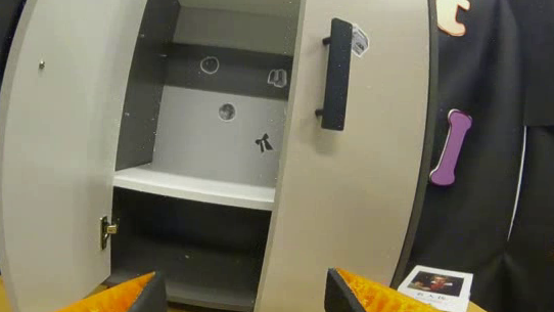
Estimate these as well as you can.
Input: Quick sanity check: the dark handle at x=334, y=75 more than 30 in out from the camera?
Output: no
Input: Quick sanity check: the shelves at x=200, y=187 more than 15 in out from the camera?
Output: yes
Input: Quick sanity check: the spot at x=38, y=182 more than 20 in out from the camera?
Output: no
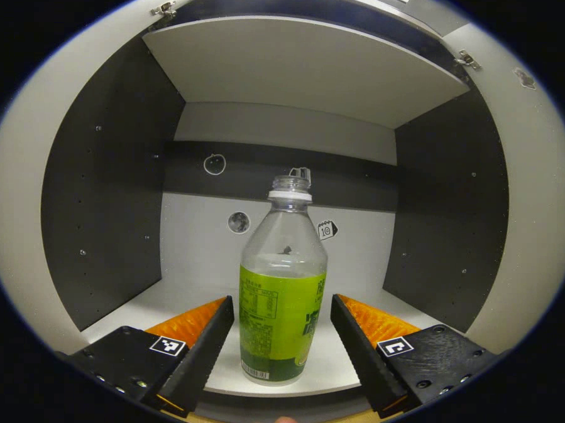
Input: Quick sanity check: the spot at x=244, y=222 more than 20 in out from the camera?
Output: no
Input: Quick sanity check: the spot at x=334, y=105 more than 20 in out from the camera?
Output: no
Input: Quick sanity check: the spot at x=278, y=254 more than 3 in out from the camera?
Output: yes
